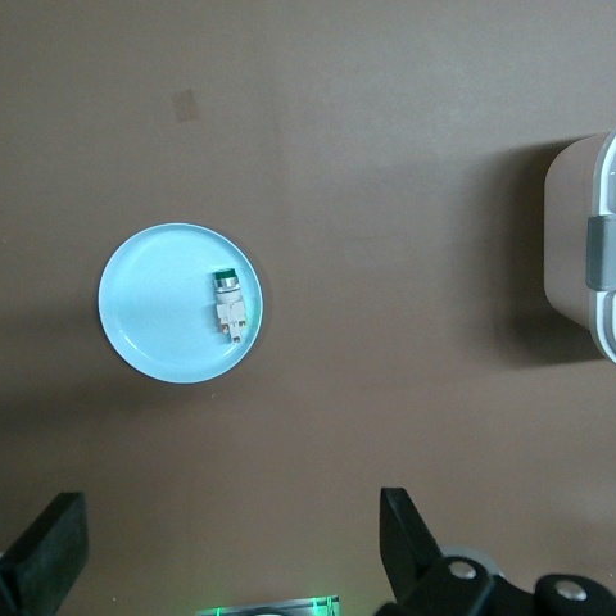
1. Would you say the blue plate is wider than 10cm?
yep
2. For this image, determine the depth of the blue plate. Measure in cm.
57.0cm
